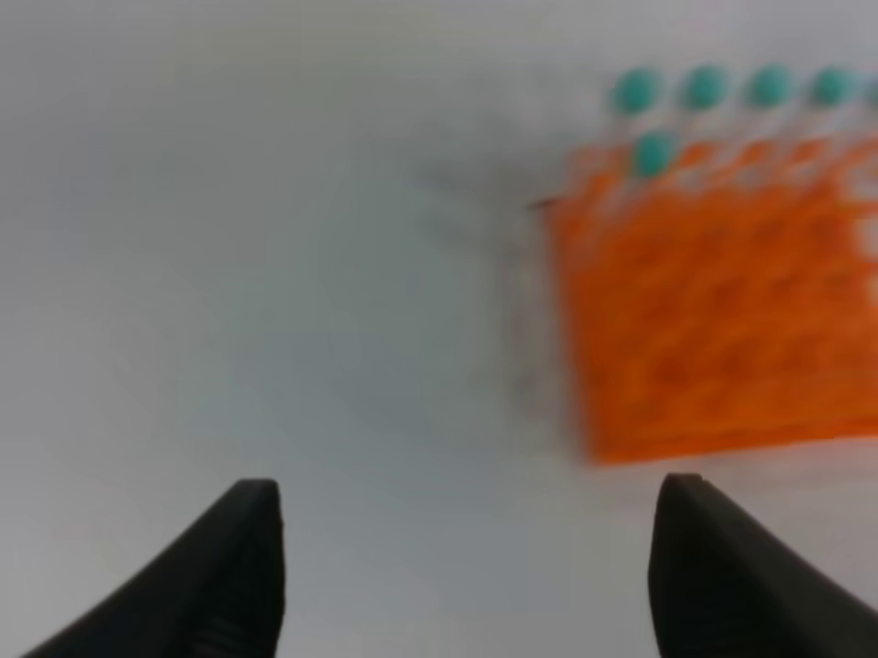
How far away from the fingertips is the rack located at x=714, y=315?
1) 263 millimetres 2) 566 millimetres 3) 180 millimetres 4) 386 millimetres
4) 386 millimetres
